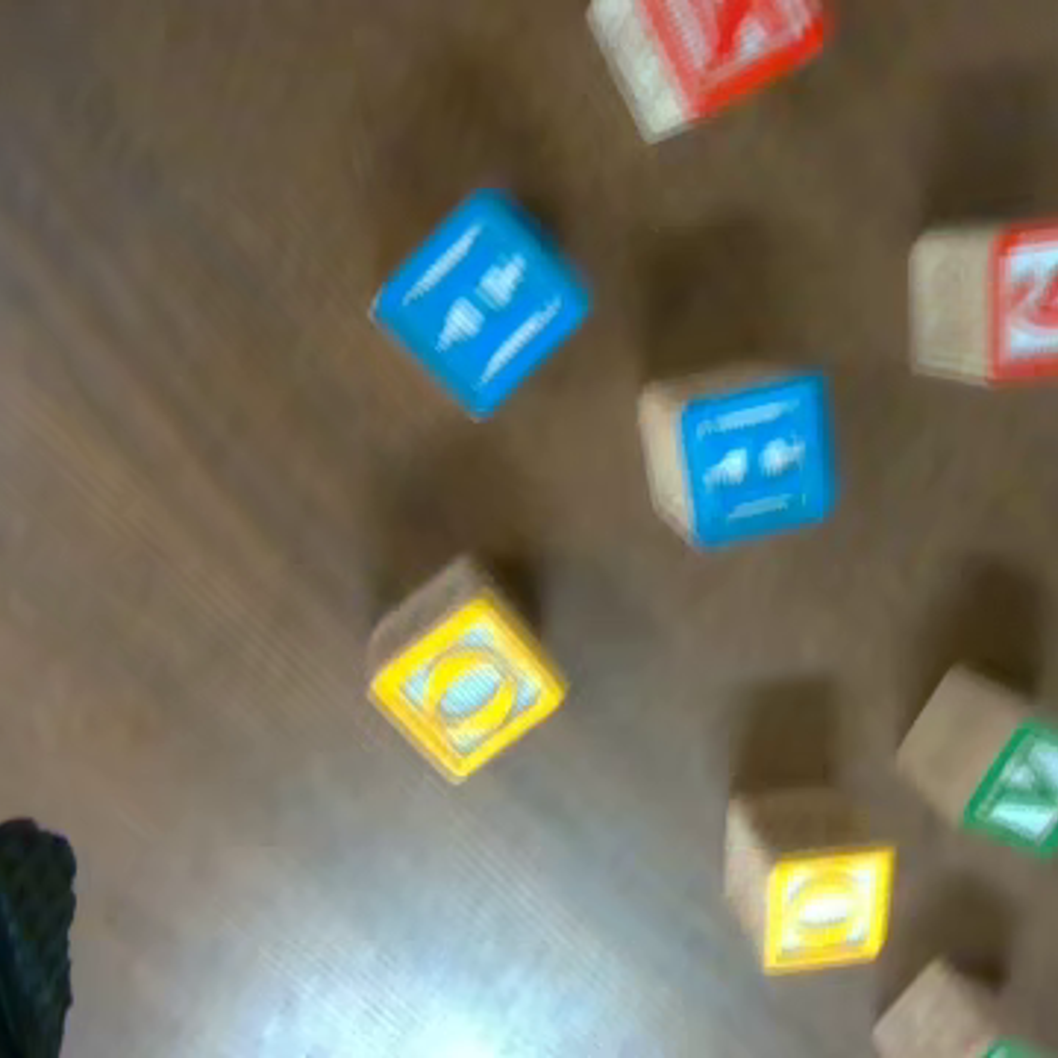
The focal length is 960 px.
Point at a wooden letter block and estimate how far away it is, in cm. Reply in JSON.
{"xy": [806, 883], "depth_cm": 22.6}
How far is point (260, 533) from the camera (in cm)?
21.6
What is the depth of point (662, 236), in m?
0.211
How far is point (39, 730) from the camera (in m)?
0.221
